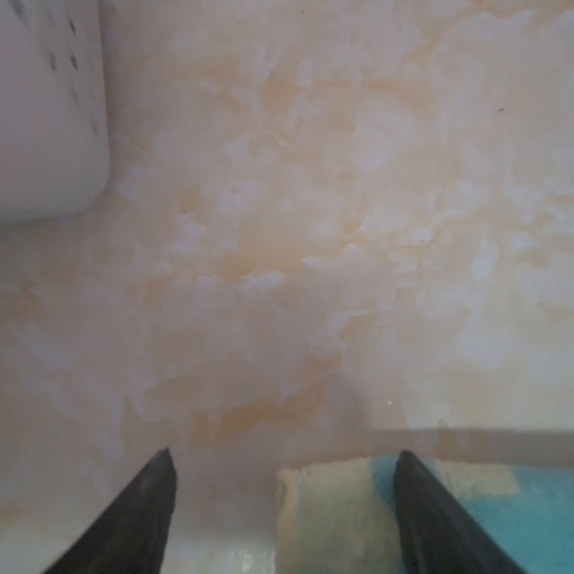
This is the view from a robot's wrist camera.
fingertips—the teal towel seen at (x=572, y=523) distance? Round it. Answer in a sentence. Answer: The separation between the fingertips and the teal towel measures 0.08 meters.
